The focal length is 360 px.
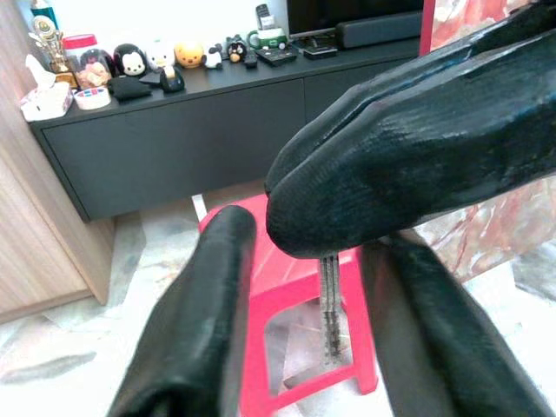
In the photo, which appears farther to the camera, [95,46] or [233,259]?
[95,46]

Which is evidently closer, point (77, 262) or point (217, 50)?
point (77, 262)

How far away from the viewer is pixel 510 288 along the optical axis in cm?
105.4

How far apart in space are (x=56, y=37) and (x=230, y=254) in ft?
4.368

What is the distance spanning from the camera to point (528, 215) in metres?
0.792

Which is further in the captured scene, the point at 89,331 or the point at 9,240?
the point at 89,331

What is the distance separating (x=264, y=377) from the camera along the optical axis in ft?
2.230

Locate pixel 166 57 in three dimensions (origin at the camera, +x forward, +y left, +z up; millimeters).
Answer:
(1211, 394, 518)

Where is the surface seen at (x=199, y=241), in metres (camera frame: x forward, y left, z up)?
(0.086, 0.020, -0.008)

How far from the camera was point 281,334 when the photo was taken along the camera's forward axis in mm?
998

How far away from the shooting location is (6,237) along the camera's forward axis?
913mm

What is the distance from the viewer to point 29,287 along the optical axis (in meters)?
1.016

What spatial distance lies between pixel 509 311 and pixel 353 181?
3.836 ft

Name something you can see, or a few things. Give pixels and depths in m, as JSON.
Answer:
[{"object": "thin metal key", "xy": [331, 307], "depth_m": 0.100}]

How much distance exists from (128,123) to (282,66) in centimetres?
51.8

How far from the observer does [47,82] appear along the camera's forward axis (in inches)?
37.62

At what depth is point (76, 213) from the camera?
108.8 centimetres

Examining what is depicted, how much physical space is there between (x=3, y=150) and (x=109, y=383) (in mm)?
635
